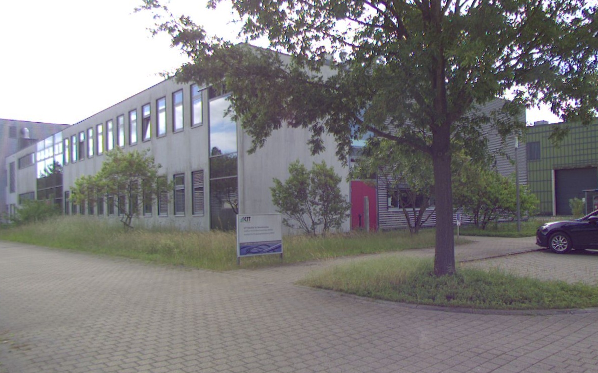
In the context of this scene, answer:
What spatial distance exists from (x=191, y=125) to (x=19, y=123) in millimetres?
45231

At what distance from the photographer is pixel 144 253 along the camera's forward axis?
1530cm

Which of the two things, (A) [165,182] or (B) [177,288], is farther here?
(A) [165,182]

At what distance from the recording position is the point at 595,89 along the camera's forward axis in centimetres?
871

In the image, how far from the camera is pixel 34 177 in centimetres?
4731

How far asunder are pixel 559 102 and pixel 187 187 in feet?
61.9

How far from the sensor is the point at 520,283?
303 inches

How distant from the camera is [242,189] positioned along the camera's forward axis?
66.5 ft

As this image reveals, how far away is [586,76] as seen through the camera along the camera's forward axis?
862cm

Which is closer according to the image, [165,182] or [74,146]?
[165,182]

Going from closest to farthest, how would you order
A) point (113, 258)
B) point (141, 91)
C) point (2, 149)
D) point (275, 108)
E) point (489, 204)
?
point (275, 108), point (113, 258), point (489, 204), point (141, 91), point (2, 149)

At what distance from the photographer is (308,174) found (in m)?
18.3

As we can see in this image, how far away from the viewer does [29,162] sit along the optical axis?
4922 cm

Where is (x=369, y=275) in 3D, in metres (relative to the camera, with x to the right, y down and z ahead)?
(1.19, 1.44, 8.26)

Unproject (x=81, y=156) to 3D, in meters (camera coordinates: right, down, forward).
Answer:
(-15.81, -2.06, 37.26)

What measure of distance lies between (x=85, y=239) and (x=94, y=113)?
52.4ft

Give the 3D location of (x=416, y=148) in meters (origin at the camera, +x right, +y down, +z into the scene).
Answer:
(2.11, -0.65, 8.81)

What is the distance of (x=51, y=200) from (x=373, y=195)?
3005cm

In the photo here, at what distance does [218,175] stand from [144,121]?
565 centimetres

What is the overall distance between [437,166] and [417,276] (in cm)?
186

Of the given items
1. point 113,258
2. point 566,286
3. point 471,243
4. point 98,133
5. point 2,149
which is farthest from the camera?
point 2,149

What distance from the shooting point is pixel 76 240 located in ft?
69.5

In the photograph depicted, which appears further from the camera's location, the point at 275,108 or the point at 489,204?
the point at 489,204
